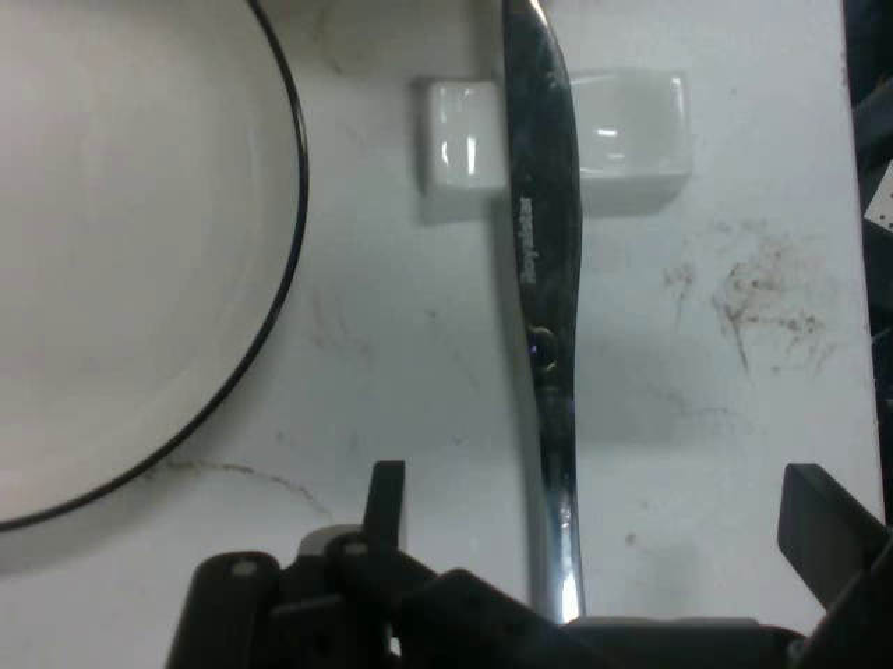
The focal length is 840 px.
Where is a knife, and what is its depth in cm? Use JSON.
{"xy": [544, 160], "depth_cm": 22.4}
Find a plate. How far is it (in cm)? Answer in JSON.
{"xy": [154, 184], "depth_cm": 23.6}
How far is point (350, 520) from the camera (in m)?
0.23
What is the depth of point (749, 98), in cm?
24.6
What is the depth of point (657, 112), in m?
0.23
